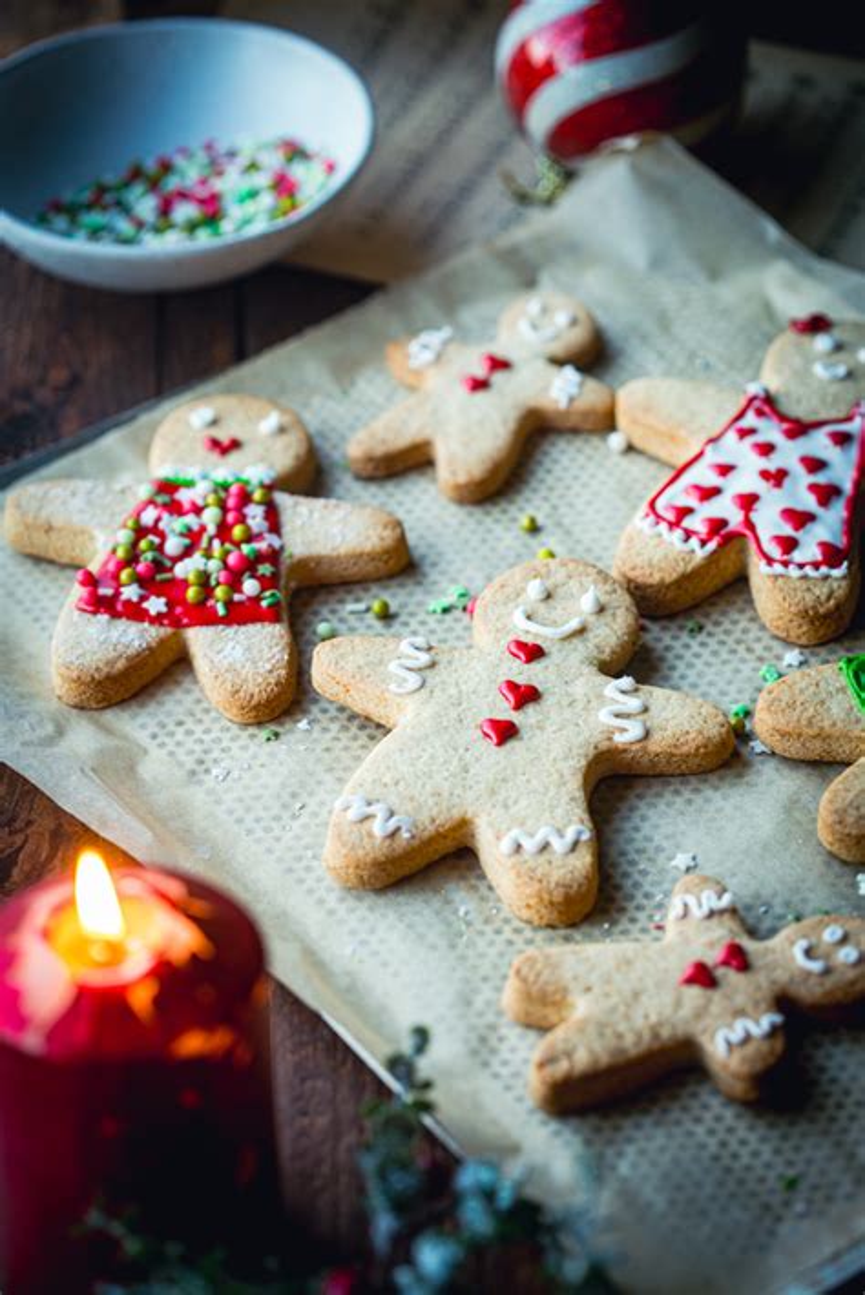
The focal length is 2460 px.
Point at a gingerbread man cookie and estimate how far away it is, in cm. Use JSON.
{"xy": [506, 737], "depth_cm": 52.6}
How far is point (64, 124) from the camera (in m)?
0.686
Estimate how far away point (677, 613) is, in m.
0.569
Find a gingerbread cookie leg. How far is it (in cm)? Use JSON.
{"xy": [106, 657], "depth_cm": 54.8}
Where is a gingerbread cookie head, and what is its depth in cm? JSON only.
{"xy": [234, 440], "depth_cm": 59.6}
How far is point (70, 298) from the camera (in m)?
0.669
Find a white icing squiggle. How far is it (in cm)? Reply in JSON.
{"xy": [544, 839], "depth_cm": 50.9}
